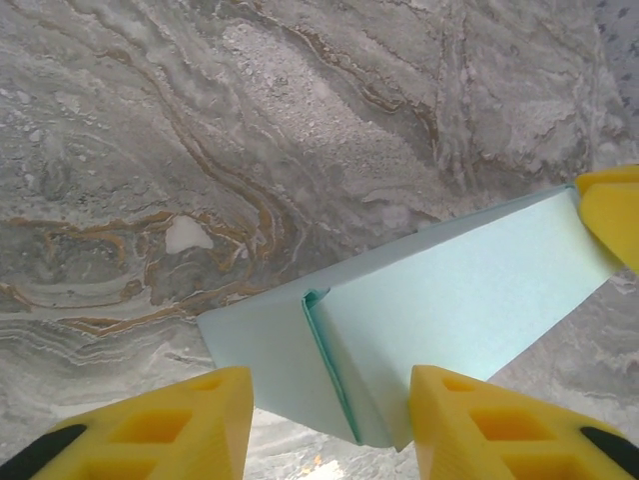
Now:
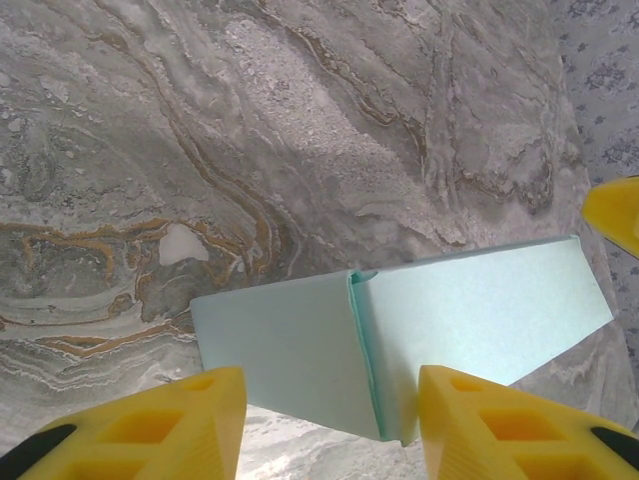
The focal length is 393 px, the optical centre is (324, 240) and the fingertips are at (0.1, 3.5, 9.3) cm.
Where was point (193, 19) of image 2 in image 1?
[191, 28]
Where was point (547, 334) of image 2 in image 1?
[546, 299]
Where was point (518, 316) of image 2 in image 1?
[508, 289]
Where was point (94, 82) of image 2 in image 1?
[102, 93]
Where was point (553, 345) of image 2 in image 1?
[555, 309]
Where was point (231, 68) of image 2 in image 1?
[229, 70]
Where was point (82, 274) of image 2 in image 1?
[96, 263]
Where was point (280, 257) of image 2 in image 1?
[284, 243]
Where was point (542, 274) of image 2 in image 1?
[531, 238]
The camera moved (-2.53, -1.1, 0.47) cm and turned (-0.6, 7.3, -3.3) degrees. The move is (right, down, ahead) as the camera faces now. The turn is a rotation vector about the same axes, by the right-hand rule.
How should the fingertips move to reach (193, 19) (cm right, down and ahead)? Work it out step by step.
Match in image 1: (191, 28)
Lens distortion: small
Corrected for the turn = (191, 28) rotated by (0.6, -7.3, 3.3) degrees = (145, 2)
Shift in x = 145 - 193 = -48 px
Pixels from centre = 145 - 324 = -179 px
Depth = (focal length * move right - pixels from centre * move ahead) / shift = (393 * (-2.53) - (-179) * 0.47) / (-48) = (-994.29 - (-84.13)) / (-48) = -910.16 / (-48) = 19.0 cm
Right of the camera = (x - centre x) * depth / focal length = (193 - 324) * 19.0 / 393 = -6.3 cm
Down from the camera = (y - centre y) * depth / focal length = (19 - 240) * 19.0 / 393 = -10.7 cm
From the fingertips = (right, down, depth) - fingertips = (-6.3, -10.7, 19.0) - (0.1, 3.5, 9.3) = (-6.4, -14.2, 9.7) cm
Between the fingers? no
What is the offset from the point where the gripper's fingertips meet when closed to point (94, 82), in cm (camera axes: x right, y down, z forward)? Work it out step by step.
Match in image 1: (102, 93)
Lens distortion: small
Corrected for the turn = (102, 93) rotated by (0.6, -7.3, 3.3) degrees = (39, 60)
Shift in x = 39 - 94 = -55 px
Pixels from centre = 39 - 324 = -285 px
Depth = (focal length * move right - pixels from centre * move ahead) / shift = (393 * (-2.53) - (-285) * 0.47) / (-55) = (-994.29 - (-133.95)) / (-55) = -860.34 / (-55) = 15.6 cm
Right of the camera ≈ -9.3 cm
Down from the camera ≈ -6.4 cm
From the fingertips = (right, down, depth) - fingertips = (-9.3, -6.4, 15.6) - (0.1, 3.5, 9.3) = (-9.4, -9.9, 6.3) cm
Between the fingers? no
